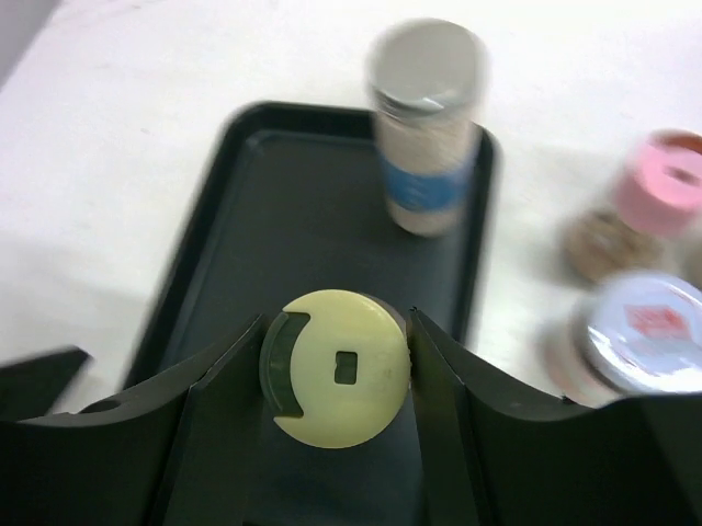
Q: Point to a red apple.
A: not in view
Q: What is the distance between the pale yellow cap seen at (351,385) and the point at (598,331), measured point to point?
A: 0.15 meters
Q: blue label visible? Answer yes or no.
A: yes
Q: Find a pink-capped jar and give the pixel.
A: (655,195)
